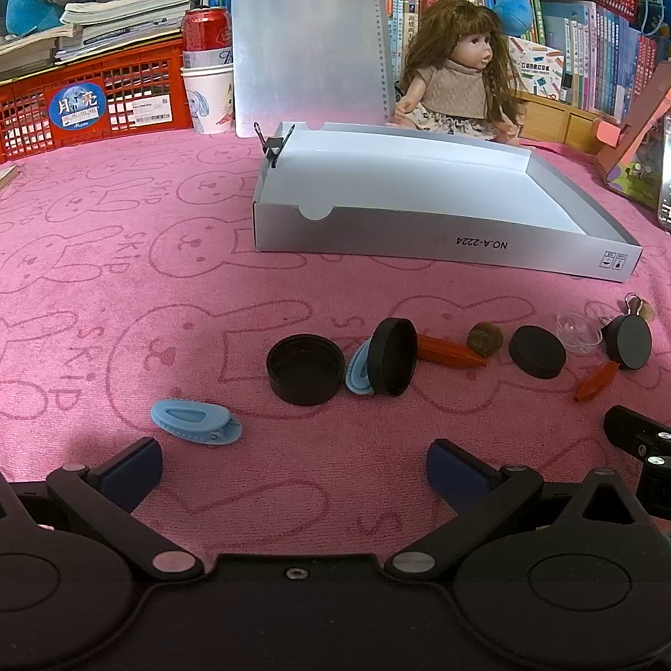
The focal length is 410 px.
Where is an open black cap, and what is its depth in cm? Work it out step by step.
Pixel: (304, 377)
Endpoints: (266, 370), (344, 370)
Span in the image = 344 - 266 = 78 px
Actual span ~ 3.4 cm
Distance = focal length * actual span / span in the image = 410 * 3.4 / 78 = 17.9 cm
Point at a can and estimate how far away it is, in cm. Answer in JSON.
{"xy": [205, 33], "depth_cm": 39.8}
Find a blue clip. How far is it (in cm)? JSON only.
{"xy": [195, 421], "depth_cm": 16.1}
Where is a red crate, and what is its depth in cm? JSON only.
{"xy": [79, 98], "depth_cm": 49.1}
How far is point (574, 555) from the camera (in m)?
0.052
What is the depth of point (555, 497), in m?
0.080
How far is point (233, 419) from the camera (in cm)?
16.1
